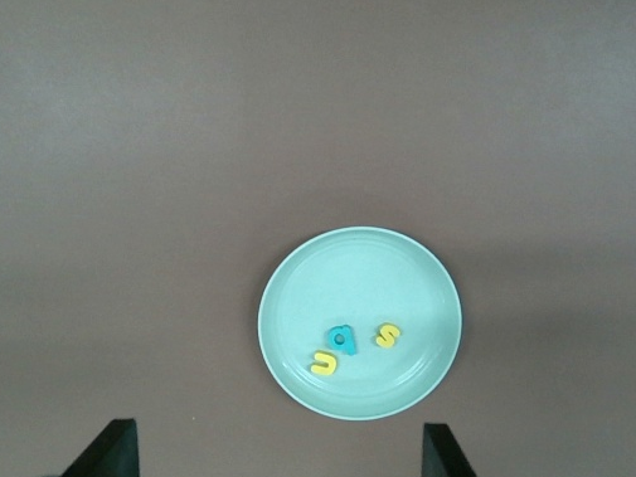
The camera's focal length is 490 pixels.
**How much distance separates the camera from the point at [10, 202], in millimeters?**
Approx. 479 millimeters.

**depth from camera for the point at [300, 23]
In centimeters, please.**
Approx. 45.3 centimeters.

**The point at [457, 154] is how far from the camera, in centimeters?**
Approx. 47.1 centimeters.

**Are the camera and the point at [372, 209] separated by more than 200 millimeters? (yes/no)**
Yes.

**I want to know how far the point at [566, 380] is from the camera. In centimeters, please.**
Approx. 50.6 centimeters.

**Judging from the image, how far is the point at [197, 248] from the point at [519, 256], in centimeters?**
Approx. 32.2 centimeters.

